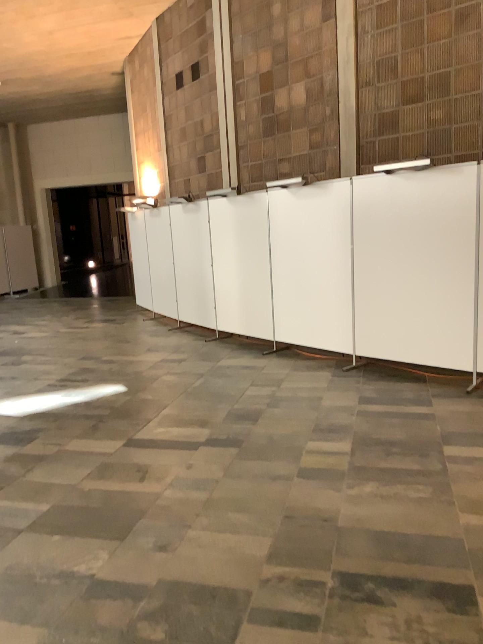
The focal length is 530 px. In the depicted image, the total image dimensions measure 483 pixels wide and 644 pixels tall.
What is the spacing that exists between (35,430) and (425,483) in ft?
9.89

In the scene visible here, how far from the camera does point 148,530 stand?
111 inches

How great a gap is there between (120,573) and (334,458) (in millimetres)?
1598

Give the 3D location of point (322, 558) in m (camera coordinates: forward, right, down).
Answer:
(2.48, 0.38, 1.13)

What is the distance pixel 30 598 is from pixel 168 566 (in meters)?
0.61

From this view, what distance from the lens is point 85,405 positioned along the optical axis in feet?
16.0

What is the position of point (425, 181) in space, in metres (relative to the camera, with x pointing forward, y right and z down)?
(4.84, 1.67, -1.21)

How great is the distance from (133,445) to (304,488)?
1.41 meters

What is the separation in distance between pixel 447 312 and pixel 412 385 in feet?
2.44

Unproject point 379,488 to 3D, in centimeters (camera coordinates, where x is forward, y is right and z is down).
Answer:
(311, 81, 101)

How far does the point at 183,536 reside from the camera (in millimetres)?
2746

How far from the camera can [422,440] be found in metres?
3.71

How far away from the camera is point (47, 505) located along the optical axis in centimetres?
315

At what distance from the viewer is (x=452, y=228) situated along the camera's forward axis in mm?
4734

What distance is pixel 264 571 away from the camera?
7.89 ft

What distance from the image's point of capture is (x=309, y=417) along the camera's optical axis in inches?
168

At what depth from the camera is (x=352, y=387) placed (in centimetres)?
493

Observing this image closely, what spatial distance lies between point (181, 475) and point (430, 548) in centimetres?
156
